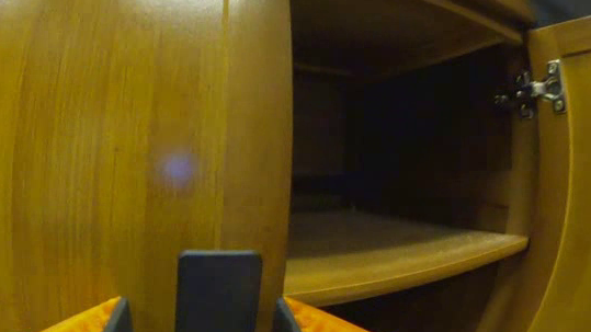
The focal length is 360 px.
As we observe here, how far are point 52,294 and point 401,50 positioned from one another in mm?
409

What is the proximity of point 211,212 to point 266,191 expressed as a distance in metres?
0.028

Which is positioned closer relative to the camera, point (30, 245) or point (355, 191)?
point (30, 245)

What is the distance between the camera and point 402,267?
23.8 centimetres

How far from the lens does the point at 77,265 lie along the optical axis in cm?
12.7

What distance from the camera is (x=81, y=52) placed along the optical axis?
0.123 metres

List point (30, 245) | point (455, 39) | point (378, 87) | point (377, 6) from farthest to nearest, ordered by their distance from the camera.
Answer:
point (378, 87), point (455, 39), point (377, 6), point (30, 245)

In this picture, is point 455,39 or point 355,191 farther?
point 355,191

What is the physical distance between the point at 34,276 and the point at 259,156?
0.402 feet

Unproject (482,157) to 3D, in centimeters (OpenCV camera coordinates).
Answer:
(21.6, -0.5, 36.0)

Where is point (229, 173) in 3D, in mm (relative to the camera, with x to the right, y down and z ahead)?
(-29, 4, 155)

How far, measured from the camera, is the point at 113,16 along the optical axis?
12.8cm

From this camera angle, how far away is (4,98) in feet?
0.356

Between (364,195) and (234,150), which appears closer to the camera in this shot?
(234,150)

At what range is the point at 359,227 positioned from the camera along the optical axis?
0.421m

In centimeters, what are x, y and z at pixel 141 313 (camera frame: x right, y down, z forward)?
(-6.6, 8.1, 14.0)

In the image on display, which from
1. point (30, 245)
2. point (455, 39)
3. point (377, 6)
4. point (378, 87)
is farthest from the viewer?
point (378, 87)

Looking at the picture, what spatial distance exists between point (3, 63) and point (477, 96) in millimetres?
425

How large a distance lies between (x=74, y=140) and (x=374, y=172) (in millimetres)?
497

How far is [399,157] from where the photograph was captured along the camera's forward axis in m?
0.510

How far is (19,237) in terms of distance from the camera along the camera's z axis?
11.5 centimetres

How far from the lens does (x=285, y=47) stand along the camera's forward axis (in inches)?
6.44

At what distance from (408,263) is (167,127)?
20.6 cm
